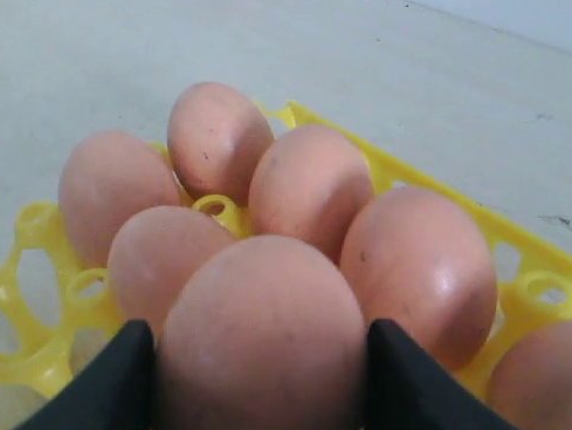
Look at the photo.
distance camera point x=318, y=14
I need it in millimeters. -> 404 millimeters.
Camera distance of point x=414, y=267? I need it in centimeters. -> About 14.9 centimeters.
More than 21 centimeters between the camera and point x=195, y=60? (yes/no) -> yes
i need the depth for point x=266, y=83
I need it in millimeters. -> Close to 348 millimeters.
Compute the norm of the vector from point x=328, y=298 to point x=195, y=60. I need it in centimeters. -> 30.4 centimeters
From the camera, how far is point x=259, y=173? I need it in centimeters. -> The camera is 18.6 centimeters from point x=259, y=173.
